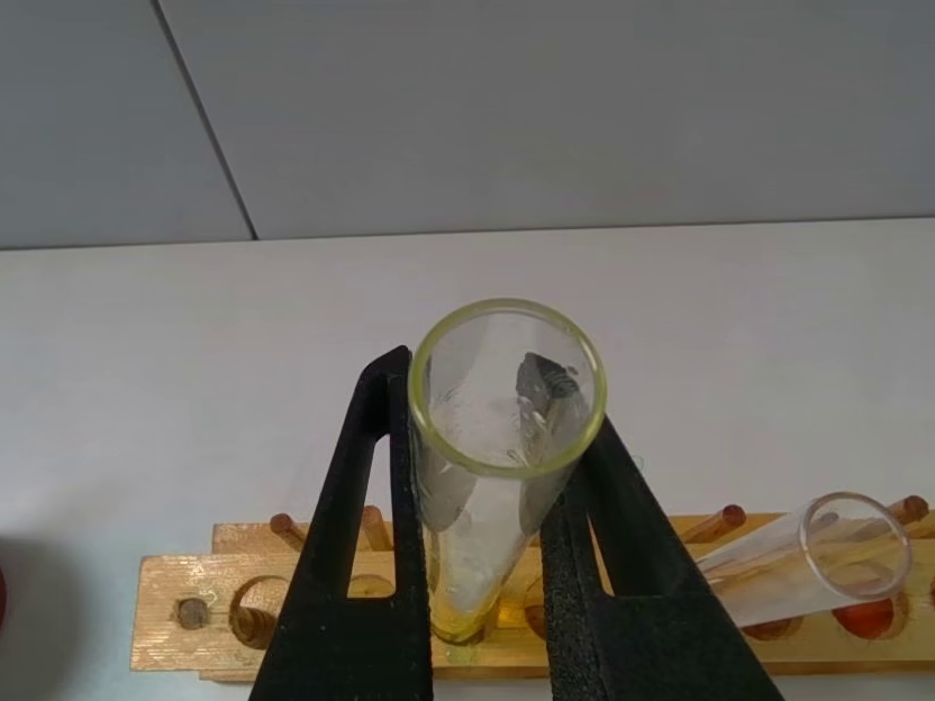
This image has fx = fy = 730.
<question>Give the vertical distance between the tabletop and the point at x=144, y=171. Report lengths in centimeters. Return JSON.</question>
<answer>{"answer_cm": 6.0}</answer>
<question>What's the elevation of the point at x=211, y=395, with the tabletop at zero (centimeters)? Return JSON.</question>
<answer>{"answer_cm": 0.0}</answer>
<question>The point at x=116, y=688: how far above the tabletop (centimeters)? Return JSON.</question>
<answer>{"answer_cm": 0.0}</answer>
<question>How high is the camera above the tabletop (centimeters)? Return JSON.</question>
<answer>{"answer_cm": 31.6}</answer>
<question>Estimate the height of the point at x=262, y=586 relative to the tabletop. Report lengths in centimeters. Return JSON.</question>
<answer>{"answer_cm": 8.4}</answer>
